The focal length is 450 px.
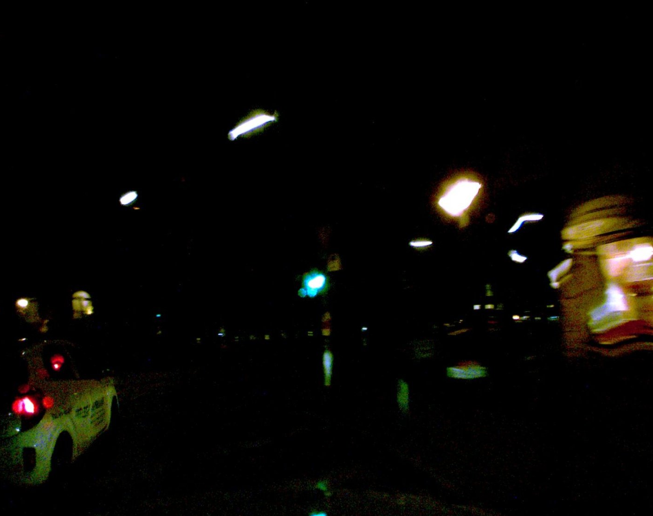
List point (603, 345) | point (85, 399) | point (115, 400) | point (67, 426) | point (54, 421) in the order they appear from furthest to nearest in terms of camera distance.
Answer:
point (603, 345)
point (115, 400)
point (85, 399)
point (67, 426)
point (54, 421)

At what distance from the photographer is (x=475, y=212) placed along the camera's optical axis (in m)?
7.92

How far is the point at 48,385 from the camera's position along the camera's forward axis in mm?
3675

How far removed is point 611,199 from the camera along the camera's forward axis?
788cm

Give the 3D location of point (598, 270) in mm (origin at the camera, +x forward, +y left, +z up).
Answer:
(9163, -5099, -283)

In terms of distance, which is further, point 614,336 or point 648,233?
point 614,336

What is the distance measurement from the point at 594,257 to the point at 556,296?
97 cm

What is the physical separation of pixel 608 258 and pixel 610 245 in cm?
37

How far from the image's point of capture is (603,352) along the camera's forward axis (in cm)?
868

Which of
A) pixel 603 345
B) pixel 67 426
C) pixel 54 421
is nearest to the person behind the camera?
pixel 54 421

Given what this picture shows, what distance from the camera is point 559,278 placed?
962 cm

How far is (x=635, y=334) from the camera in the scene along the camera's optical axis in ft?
27.7

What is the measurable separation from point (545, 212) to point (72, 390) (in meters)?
9.34

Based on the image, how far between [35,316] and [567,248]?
1349 inches

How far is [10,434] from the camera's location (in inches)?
119

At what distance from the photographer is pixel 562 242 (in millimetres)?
8305

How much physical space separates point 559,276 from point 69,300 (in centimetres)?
3177

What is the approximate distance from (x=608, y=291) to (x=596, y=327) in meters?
1.99

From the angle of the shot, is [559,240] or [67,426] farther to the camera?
[559,240]

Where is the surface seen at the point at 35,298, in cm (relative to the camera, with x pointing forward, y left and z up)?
(3063, 2119, -282)

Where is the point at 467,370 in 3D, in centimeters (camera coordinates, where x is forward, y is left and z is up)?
(768, -234, -189)

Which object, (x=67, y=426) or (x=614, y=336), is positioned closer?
(x=67, y=426)

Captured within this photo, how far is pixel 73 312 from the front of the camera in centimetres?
3073
